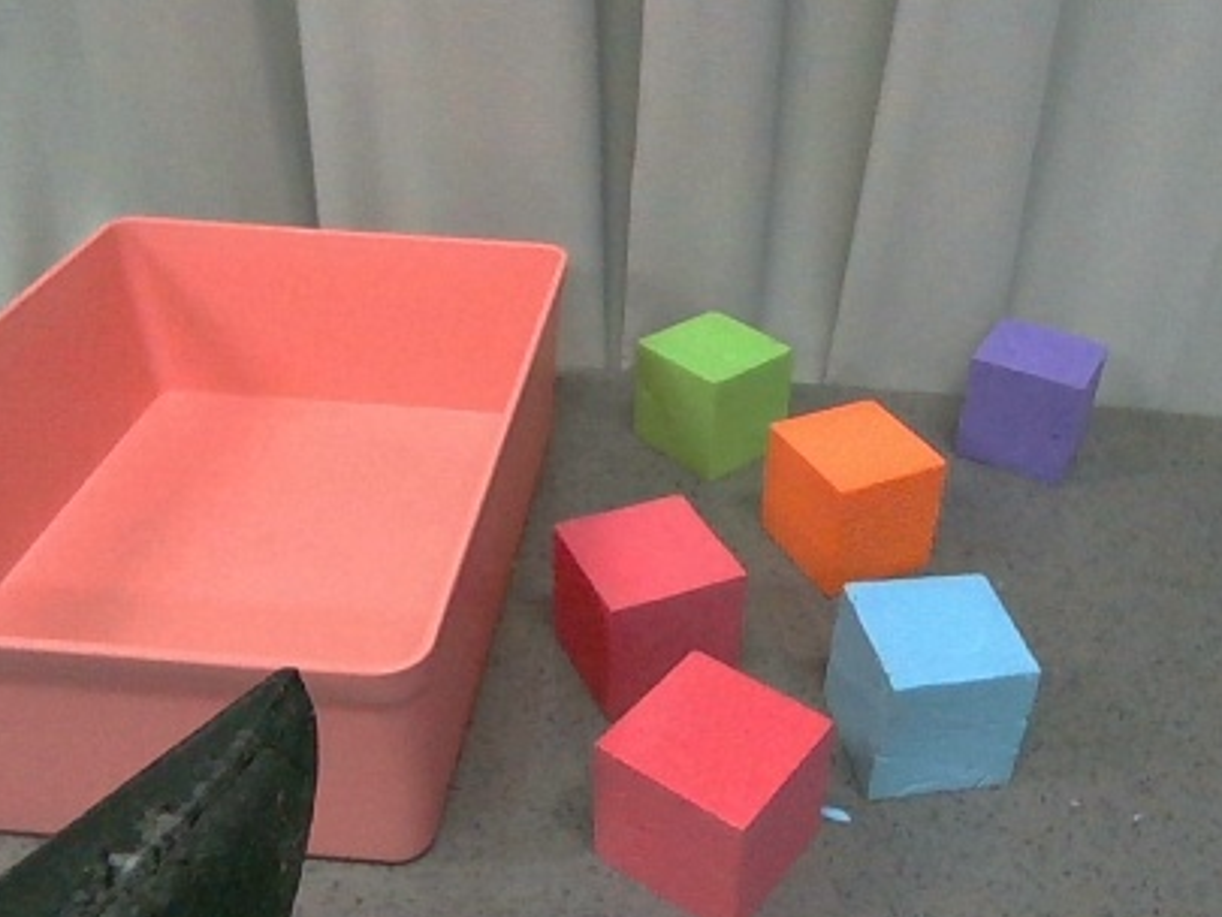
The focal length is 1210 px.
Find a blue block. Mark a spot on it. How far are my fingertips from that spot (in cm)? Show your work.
Where the fingertips would meet: at (803, 751), depth ≈ 10.2 cm
Blue block: at (930, 668), depth ≈ 43.5 cm
Ahead = object depth − fingertip depth = 43.5 − 10.2 = 33.3 cm
Right of the fingertips ≈ 7.5 cm
Down from the fingertips ≈ 4.0 cm
Total distance = √(ahead² + right² + down²) = √(33.3² + 7.5² + 4.0²) = 34.4 cm
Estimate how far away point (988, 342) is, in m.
0.656
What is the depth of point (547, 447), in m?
0.636
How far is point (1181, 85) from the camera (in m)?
0.625
